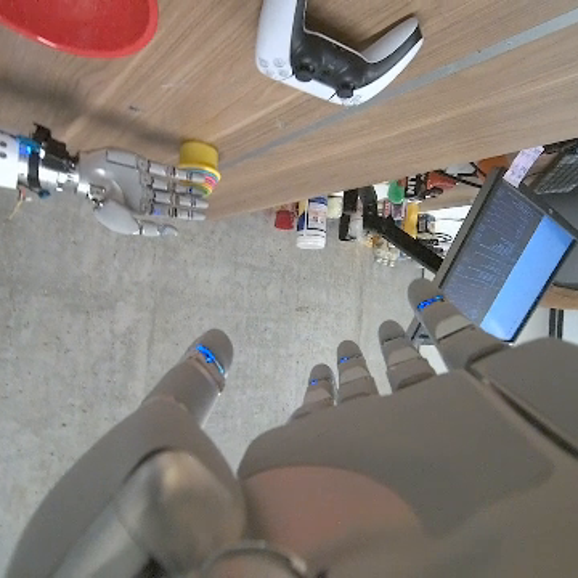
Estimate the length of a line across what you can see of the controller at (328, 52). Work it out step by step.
Real size ≈ 14.9 cm
Edges: (258, 42), (405, 65)
Size in pixels = √((405 − 258)² + (65 − 42)²) = 149 px
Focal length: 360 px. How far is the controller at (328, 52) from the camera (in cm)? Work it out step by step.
Distance from the camera = focal length × real size ÷ size in pixels = 360 × 14.9 ÷ 149 = 36.0 cm
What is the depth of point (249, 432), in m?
1.387
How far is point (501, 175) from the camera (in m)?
0.698
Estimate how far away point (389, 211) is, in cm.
127.2
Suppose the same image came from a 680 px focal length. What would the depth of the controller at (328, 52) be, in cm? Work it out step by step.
Distance from the camera = focal length × real size ÷ size in pixels = 680 × 14.9 ÷ 149 = 68.0 cm
